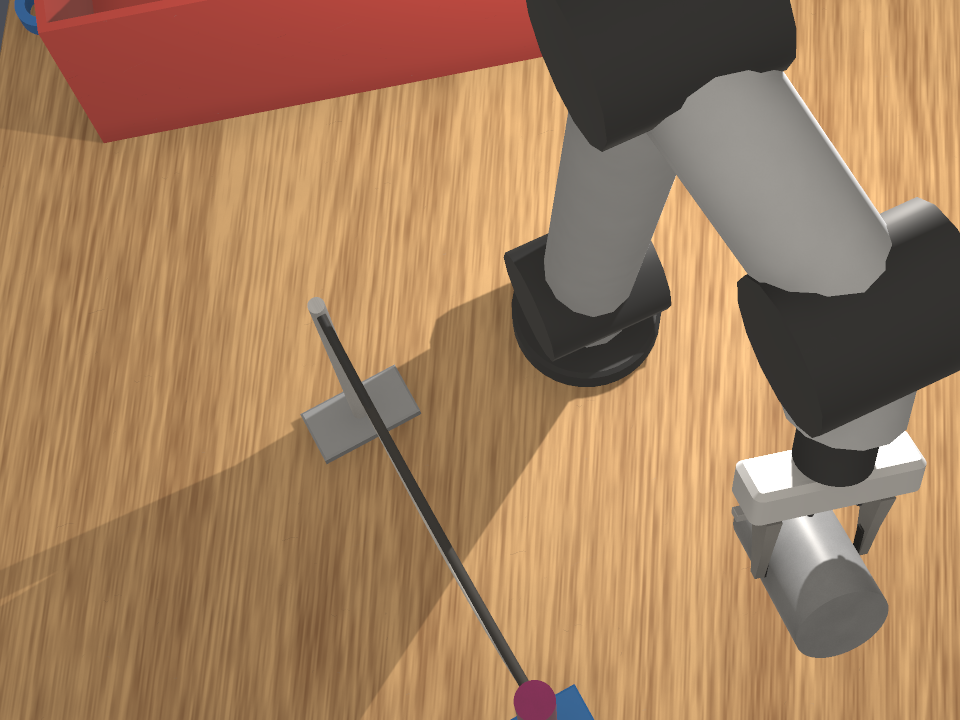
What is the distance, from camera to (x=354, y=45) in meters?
1.60

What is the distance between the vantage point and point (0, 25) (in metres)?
2.49

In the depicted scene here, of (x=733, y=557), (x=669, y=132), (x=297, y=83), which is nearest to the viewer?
(x=669, y=132)

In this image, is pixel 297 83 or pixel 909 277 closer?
pixel 909 277

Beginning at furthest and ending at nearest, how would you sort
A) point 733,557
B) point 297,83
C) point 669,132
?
1. point 297,83
2. point 733,557
3. point 669,132

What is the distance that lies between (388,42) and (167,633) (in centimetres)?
57.3

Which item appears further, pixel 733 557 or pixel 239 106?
pixel 239 106

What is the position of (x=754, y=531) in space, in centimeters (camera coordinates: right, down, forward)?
(17.8, 11.1, 113.0)

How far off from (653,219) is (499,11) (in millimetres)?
448

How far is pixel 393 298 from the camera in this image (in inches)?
64.07

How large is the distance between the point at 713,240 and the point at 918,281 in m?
0.67

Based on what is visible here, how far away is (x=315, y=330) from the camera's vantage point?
1622 millimetres

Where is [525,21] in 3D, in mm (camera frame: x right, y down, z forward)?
(42, -316, 1624)

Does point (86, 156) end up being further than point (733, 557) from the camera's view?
Yes

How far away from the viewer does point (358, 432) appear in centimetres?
157.3

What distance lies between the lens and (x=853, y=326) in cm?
96.2

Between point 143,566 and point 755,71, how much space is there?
0.85 metres

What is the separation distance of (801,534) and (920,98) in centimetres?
66.8

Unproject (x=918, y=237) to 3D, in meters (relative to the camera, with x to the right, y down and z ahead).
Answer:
(0.246, -0.069, 0.977)

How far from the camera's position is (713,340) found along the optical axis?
1599 millimetres

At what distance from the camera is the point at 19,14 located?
5.638 ft

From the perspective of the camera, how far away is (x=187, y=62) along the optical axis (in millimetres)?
1577

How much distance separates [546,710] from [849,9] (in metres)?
0.84
